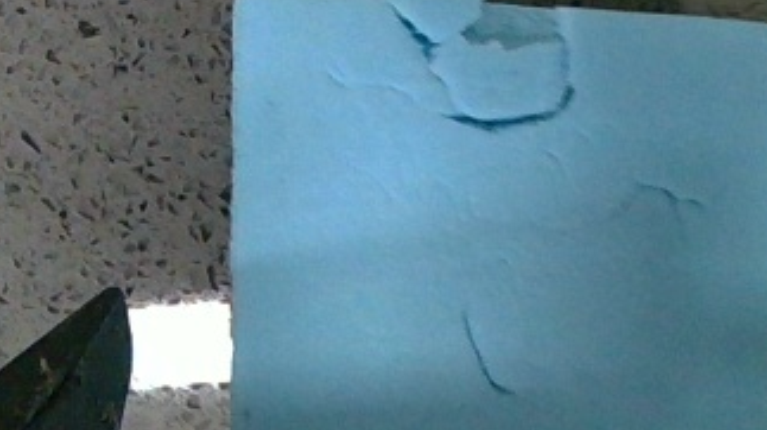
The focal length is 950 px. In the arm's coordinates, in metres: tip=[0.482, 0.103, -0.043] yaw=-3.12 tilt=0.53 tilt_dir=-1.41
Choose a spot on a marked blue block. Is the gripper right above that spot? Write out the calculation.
Marked blue block: at (521, 219)
Where the gripper would land: (498, 314)
Offset right in the picture ≈ 0.002 m
Offset up in the picture ≈ 0.010 m
Picture right, in the arm's axes = (cos(yaw), sin(yaw)) = (cos(-3.12), sin(-3.12)) = (-1.000, -0.022)
Picture up, in the arm's axes = (-sin(yaw), cos(yaw)) = (0.022, -1.000)
Move = offset right × picture right + offset up × picture up = 0.002 × (-1.000, -0.022) + 0.010 × (0.022, -1.000) = (-0.002, -0.010) m
New position = tip + move = (0.482, 0.103) + (-0.002, -0.010) = (0.480, 0.093) m
Distance to move = √((-0.002)² + (-0.010)²) = 0.010 m
Lined up (within 0.02 m)? 0.010 < 0.02, so yes
